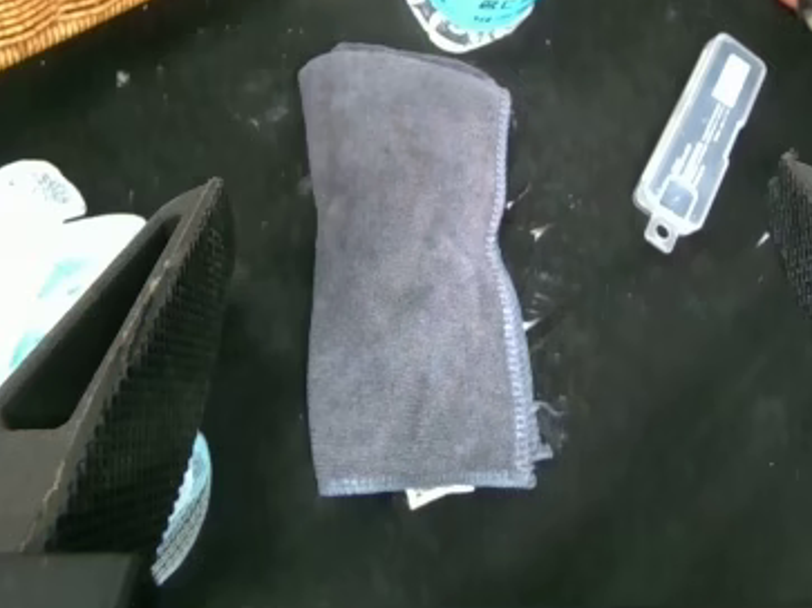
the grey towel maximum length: 17.2 cm
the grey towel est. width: 7.7 cm
